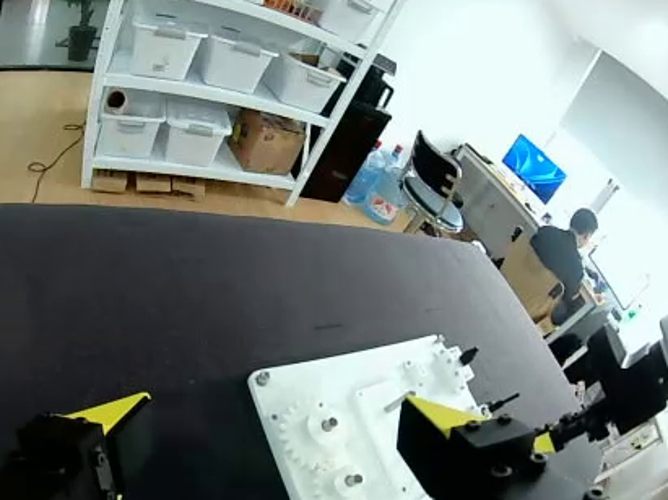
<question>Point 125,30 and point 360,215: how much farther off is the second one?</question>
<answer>Approx. 1.09 m</answer>
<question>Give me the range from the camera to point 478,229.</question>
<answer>Approx. 3.00 m</answer>
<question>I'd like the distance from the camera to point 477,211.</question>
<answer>Approx. 3.00 m</answer>
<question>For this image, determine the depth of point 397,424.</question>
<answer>Approx. 0.31 m</answer>
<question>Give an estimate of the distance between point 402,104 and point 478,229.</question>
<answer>Approx. 1.37 m</answer>
